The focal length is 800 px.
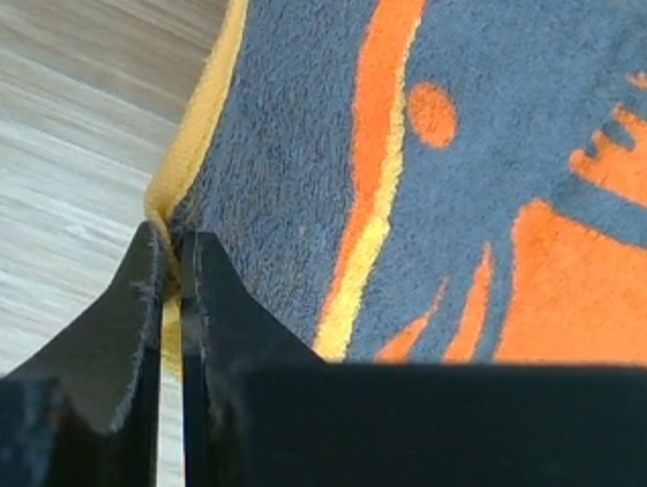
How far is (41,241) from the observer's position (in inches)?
8.95

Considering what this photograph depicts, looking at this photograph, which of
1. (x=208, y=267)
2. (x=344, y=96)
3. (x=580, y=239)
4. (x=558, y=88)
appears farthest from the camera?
(x=580, y=239)

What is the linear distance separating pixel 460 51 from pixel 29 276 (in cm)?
14.3

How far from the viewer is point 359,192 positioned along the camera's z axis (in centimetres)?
24.4

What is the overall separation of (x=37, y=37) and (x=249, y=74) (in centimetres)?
5.9

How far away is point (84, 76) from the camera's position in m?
0.21

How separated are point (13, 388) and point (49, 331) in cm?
21.9

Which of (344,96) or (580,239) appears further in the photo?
(580,239)

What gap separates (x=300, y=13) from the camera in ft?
0.71

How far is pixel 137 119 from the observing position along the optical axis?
22.0cm

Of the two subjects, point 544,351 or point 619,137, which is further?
point 544,351

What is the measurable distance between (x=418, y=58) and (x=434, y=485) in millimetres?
211

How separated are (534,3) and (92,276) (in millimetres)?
153

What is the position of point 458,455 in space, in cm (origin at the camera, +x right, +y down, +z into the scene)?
(0.5, 0.9, 3.5)

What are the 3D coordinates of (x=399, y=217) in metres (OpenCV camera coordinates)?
(0.023, -0.009, 0.252)

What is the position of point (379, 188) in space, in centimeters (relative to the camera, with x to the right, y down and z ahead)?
(1.6, -1.7, 24.6)

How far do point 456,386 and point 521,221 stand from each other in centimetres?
23.8

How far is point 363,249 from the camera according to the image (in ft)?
0.83

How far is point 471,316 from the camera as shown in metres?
0.28

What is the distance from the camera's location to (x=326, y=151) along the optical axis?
0.23 m

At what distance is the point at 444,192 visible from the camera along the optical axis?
0.830ft

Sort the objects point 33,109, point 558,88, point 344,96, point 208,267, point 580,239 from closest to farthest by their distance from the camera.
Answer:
point 208,267 → point 33,109 → point 344,96 → point 558,88 → point 580,239
